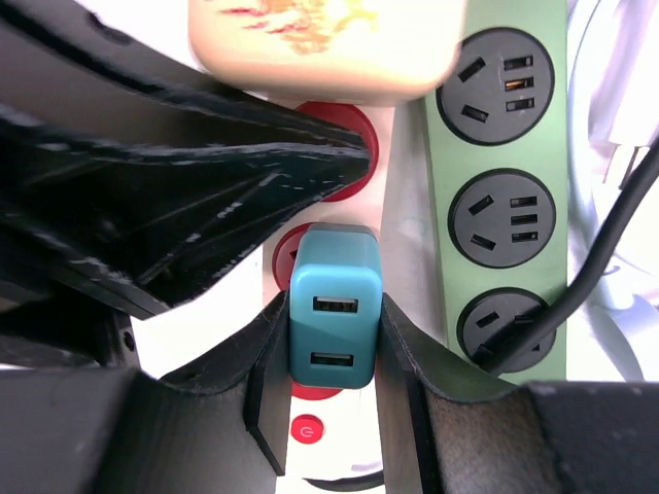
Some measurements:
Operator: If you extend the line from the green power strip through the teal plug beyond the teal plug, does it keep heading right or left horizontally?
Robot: Left
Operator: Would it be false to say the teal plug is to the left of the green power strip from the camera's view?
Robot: No
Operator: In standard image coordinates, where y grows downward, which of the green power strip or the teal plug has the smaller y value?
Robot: The green power strip
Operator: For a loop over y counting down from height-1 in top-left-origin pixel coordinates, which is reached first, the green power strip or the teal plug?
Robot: The teal plug
